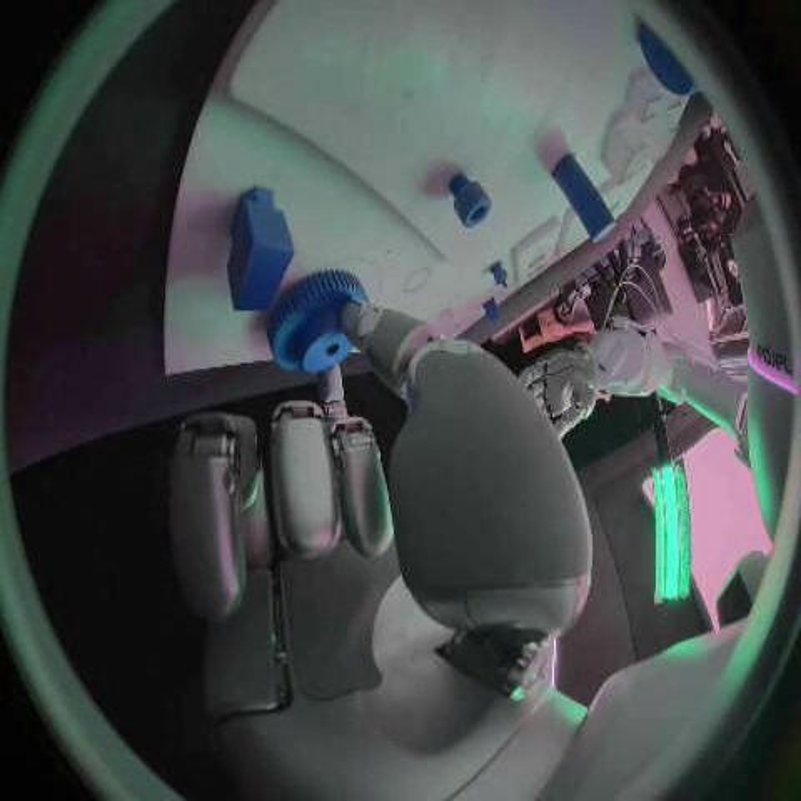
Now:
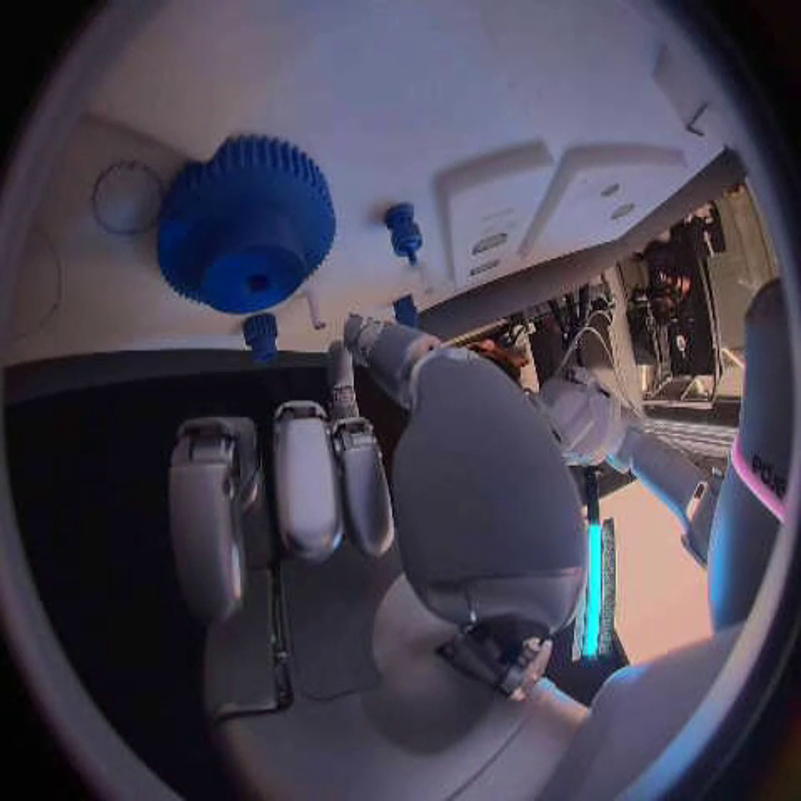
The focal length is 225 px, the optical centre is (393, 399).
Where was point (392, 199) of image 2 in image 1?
[494, 260]
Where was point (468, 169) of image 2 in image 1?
[523, 238]
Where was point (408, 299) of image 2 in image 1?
[492, 300]
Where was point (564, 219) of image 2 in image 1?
[576, 229]
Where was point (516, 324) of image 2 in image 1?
[570, 292]
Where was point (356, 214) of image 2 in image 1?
[479, 270]
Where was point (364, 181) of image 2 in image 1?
[485, 258]
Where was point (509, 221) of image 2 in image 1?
[545, 247]
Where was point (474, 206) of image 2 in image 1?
[528, 251]
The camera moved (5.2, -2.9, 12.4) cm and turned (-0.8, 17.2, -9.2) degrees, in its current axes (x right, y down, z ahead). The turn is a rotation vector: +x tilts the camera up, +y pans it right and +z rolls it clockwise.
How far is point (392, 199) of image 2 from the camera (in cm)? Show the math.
In image 1: (494, 260)
Lens distortion: too large to triangulate
Estimated depth: about 8.1 cm
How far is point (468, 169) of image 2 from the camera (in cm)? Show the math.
In image 1: (523, 238)
Lens distortion: too large to triangulate
Estimated depth: about 7.1 cm
